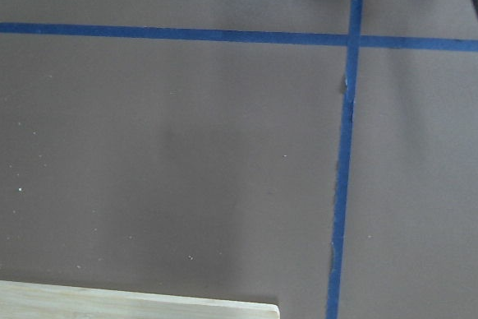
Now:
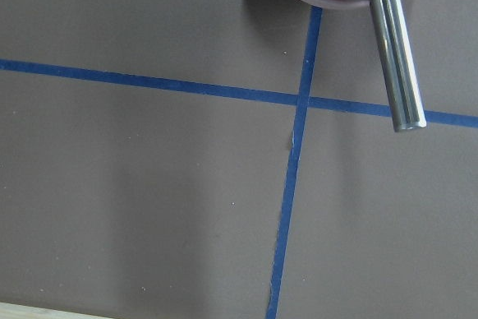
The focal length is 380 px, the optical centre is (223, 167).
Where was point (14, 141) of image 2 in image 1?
[50, 106]
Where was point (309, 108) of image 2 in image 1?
[361, 47]
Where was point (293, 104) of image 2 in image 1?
[343, 45]
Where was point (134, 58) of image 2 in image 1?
[173, 11]
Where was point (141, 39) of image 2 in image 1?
out of view
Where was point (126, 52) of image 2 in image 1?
[164, 5]
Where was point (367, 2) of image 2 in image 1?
out of view
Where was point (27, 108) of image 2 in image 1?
[63, 70]
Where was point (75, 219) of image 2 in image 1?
[115, 185]
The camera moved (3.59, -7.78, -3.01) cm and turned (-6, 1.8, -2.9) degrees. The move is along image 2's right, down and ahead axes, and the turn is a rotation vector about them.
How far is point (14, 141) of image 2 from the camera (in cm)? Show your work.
Same point in image 1: (50, 106)
Lens distortion: small
Without the rotation = (50, 106) rotated by (6, -1.8, 2.9) degrees = (35, 54)
Shift in y = 54 - 141 = -87 px
Pixels from centre = 54 - 167 = -113 px
Depth = (focal length · move down - pixels from centre · move ahead) / shift = (380 · (-7.78) - (-113) · (-3.01)) / (-87) = (-2956.4 - 340.13) / (-87) = -3296.53 / (-87) = 37.9 cm
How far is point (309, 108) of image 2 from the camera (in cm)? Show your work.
Same point in image 1: (361, 47)
Lens distortion: small
Without the rotation = (361, 47) rotated by (6, -1.8, 2.9) degrees = (360, 10)
Shift in y = 10 - 108 = -98 px
Pixels from centre = 10 - 167 = -157 px
Depth = (focal length · move down - pixels from centre · move ahead) / shift = (380 · (-7.78) - (-157) · (-3.01)) / (-98) = (-2956.4 - 472.57) / (-98) = -3428.97 / (-98) = 35.0 cm
